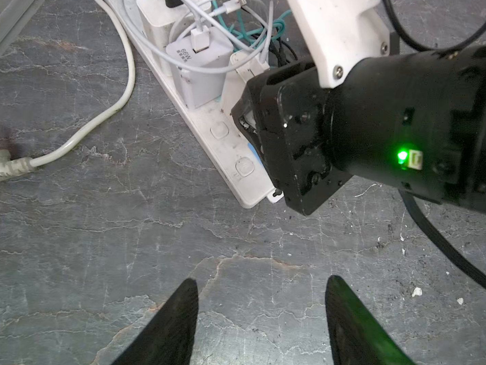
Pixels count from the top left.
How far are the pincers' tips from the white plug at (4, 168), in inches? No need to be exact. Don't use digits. Nine inches.
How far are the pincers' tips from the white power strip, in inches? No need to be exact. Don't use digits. Six inches.
